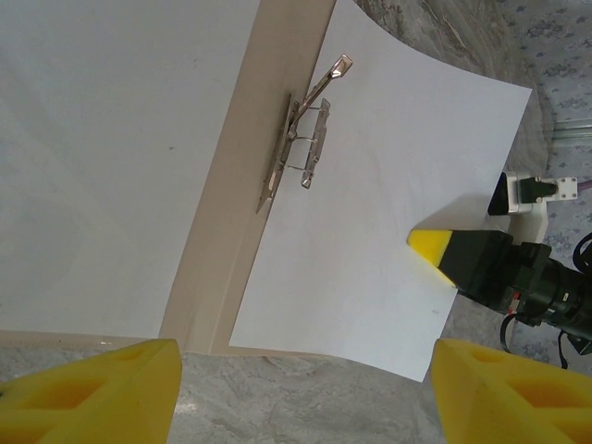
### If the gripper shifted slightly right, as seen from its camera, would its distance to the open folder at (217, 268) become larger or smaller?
Larger.

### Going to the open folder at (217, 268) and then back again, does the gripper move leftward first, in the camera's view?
Yes.

